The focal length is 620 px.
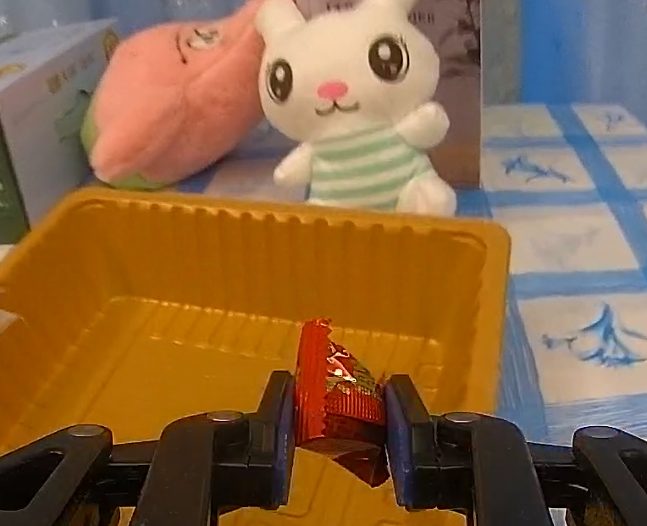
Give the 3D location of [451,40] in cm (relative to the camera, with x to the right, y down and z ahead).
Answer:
(9.1, -15.9, 42.8)

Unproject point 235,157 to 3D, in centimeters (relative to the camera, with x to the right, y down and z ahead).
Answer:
(-8.1, -9.8, 58.0)

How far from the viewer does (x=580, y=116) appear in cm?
60.0

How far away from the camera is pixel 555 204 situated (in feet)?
1.508

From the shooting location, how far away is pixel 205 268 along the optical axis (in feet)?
1.222

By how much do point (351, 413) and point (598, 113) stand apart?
587 mm

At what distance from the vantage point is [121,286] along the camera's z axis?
39.8 centimetres

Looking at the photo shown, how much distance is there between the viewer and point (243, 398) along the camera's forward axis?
0.326 metres

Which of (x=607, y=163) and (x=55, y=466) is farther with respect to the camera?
(x=607, y=163)

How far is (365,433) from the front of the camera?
125 mm

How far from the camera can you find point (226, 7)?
2.359ft

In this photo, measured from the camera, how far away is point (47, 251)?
35.5cm

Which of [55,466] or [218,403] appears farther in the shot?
[218,403]

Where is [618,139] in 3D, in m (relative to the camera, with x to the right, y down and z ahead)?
(0.281, -0.116, 0.551)

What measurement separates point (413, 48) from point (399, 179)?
0.085 metres

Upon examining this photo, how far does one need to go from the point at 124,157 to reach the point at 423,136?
219 mm

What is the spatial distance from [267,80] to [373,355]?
19.8cm

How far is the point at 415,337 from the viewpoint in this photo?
1.138ft

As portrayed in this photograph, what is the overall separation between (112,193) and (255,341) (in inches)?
5.15

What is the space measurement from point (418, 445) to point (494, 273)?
7.96 inches

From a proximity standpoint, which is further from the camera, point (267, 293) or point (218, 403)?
point (267, 293)

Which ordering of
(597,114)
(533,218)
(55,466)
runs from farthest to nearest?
1. (597,114)
2. (533,218)
3. (55,466)

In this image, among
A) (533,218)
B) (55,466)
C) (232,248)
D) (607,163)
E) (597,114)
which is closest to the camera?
(55,466)
